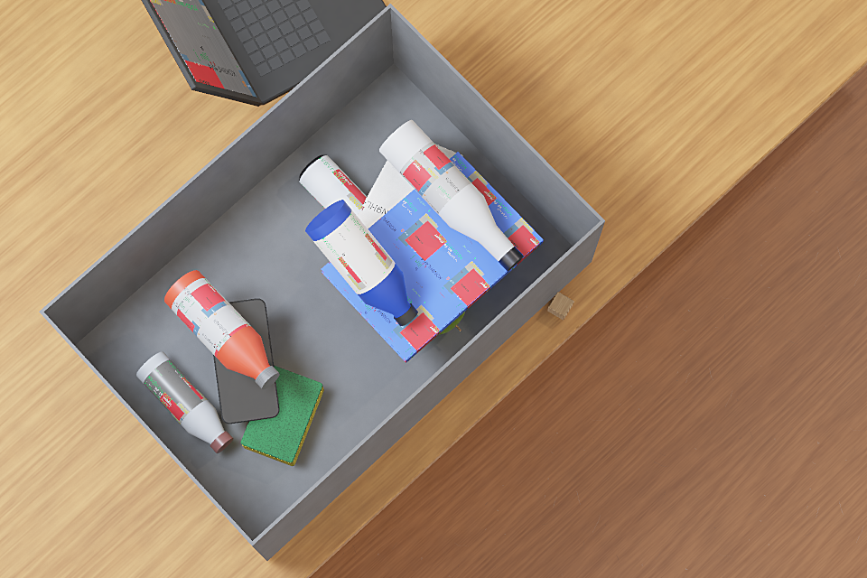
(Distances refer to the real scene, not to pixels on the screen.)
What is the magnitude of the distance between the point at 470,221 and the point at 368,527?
0.845 meters

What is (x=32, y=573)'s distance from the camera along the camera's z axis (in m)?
2.587

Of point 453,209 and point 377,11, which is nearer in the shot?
point 453,209

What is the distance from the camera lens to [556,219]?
264.3cm

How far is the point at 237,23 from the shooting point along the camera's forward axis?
274.4 cm

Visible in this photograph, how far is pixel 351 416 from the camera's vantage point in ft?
8.630

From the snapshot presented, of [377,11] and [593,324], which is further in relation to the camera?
[593,324]

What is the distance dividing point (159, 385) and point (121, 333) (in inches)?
4.33

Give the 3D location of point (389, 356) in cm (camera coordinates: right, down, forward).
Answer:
(-6.0, 9.1, 264.9)

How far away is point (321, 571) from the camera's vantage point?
318.6 cm

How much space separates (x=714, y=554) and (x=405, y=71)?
100.6 cm

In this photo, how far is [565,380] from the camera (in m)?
3.256

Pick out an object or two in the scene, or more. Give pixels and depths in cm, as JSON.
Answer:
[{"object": "bottle", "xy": [220, 328], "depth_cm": 249.7}]

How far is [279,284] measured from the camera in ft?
8.763

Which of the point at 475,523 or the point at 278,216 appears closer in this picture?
the point at 278,216

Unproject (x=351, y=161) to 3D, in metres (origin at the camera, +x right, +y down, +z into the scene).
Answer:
(-0.114, -0.178, 2.710)

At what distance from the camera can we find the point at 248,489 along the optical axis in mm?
2609

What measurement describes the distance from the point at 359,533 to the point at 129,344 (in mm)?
701
